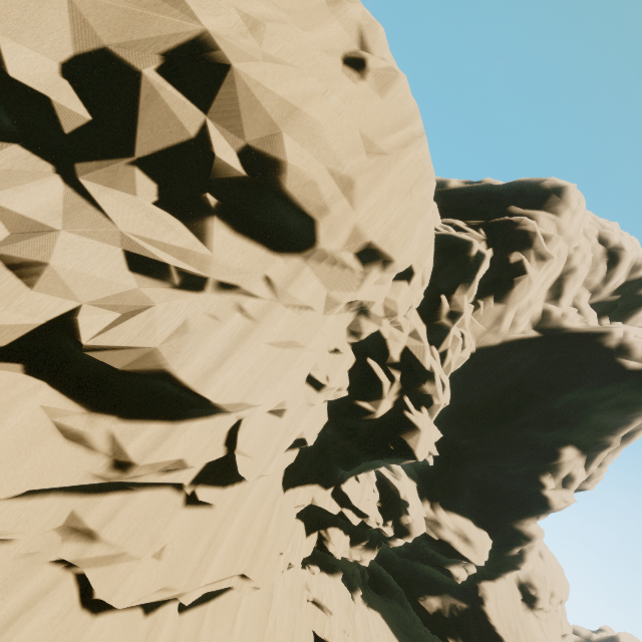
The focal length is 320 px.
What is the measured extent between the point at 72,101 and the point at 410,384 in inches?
506

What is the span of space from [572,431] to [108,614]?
104 ft

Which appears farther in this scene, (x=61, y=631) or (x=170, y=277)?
(x=61, y=631)

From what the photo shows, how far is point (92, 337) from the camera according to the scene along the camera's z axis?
4.76 m

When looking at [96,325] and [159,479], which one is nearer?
[96,325]

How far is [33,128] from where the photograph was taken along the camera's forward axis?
4.37 metres

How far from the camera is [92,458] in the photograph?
221 inches

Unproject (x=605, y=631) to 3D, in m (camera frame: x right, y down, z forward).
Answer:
(68.55, 74.84, 77.38)

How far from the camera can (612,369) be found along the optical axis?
75.4 feet

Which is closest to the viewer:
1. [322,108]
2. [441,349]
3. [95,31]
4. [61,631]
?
[95,31]

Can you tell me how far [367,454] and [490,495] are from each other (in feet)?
69.5

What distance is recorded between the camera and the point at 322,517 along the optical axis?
1798cm

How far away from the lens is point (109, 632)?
6.93 m

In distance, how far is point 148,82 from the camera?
14.2 feet

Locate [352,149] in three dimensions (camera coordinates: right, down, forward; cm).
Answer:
(61, -332, 623)

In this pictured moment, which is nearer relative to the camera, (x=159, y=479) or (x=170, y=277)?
(x=170, y=277)

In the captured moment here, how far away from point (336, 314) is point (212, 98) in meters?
6.68

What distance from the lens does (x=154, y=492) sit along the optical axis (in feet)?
24.3

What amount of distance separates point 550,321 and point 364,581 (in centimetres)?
2887

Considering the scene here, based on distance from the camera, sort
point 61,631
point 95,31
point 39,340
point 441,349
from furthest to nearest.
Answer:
point 441,349
point 61,631
point 39,340
point 95,31

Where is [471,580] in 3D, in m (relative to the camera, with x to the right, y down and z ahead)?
(14.19, 24.37, 30.17)

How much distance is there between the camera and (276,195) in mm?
5562

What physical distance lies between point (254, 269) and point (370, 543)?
2305cm
